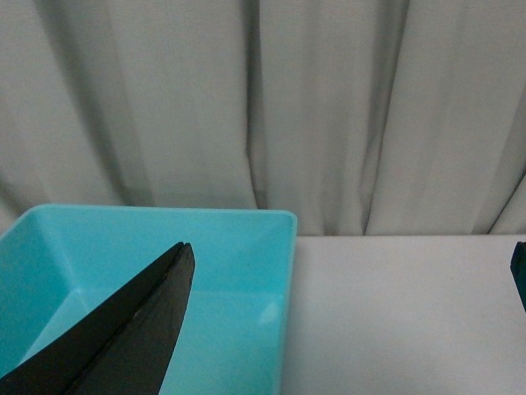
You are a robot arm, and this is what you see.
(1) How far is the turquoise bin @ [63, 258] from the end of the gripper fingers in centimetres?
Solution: Around 38.4 cm, I'd say.
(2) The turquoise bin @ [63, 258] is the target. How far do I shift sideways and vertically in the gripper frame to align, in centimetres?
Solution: The gripper should go 25.0 cm left and 20.4 cm down.
